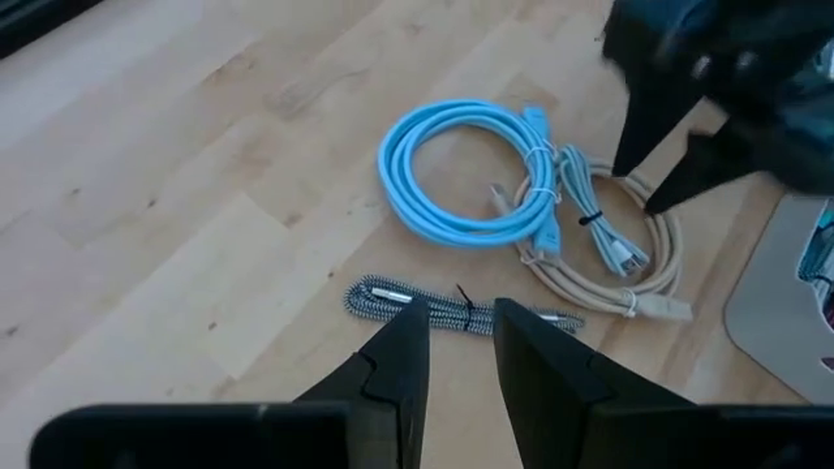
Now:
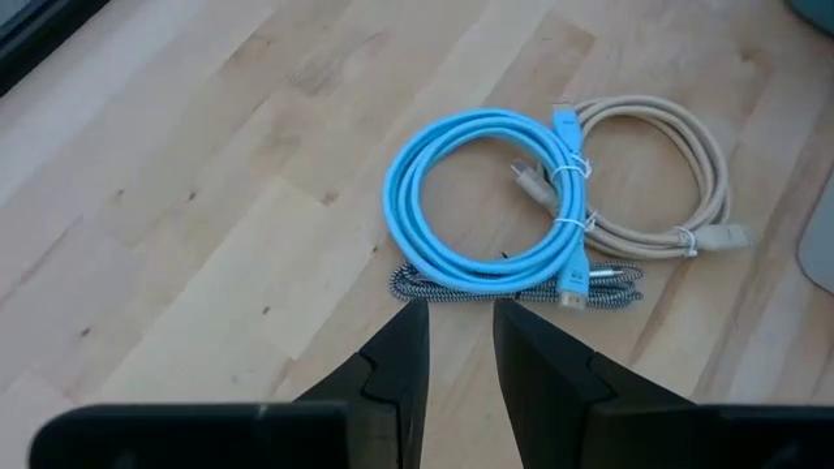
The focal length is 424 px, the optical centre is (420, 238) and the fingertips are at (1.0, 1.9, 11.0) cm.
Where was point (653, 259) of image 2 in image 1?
[596, 311]
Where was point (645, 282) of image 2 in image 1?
[586, 331]
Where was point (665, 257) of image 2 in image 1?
[607, 310]
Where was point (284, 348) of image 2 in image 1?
[226, 366]
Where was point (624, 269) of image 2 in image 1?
[568, 317]
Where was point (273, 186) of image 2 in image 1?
[236, 203]
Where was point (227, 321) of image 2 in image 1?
[169, 333]
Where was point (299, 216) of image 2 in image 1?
[259, 235]
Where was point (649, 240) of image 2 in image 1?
[597, 291]
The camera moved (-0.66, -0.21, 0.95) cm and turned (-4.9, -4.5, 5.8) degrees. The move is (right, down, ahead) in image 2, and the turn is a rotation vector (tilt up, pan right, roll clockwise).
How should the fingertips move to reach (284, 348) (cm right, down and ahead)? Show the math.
Match in image 1: (226, 366)
Lens distortion: small
With the camera's turn undone = (226, 366) rotated by (4.9, 4.5, -5.8) degrees = (280, 340)
Parallax in y = 340 − 348 = -8 px, too small to triangulate
Depth ≈ 27.9 cm
Right of the camera = (x − centre x) × depth / focal length = (284 − 420) × 27.9 / 424 = -8.9 cm
Down from the camera = (y − centre y) × depth / focal length = (348 − 238) × 27.9 / 424 = 7.2 cm
Offset = (right, down, depth) − fingertips = (-8.9, 7.2, 27.9) − (1.0, 1.9, 11.0) = (-9.9, 5.3, 16.9) cm
Would the fingertips close on that exact spot? no
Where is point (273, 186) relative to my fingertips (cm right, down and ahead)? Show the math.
Match in image 1: (236, 203)
Lens distortion: small
With the camera's turn undone = (236, 203) rotated by (4.9, 4.5, -5.8) degrees = (269, 185)
Parallax in x = 269 − 273 = -4 px, too small to triangulate
Depth ≈ 30.8 cm
Right of the camera = (x − centre x) × depth / focal length = (273 − 420) × 30.8 / 424 = -10.7 cm
Down from the camera = (y − centre y) × depth / focal length = (186 − 238) × 30.8 / 424 = -3.8 cm
Offset = (right, down, depth) − fingertips = (-10.7, -3.8, 30.8) − (1.0, 1.9, 11.0) = (-11.7, -5.7, 19.8) cm
Would the fingertips close on that exact spot? no
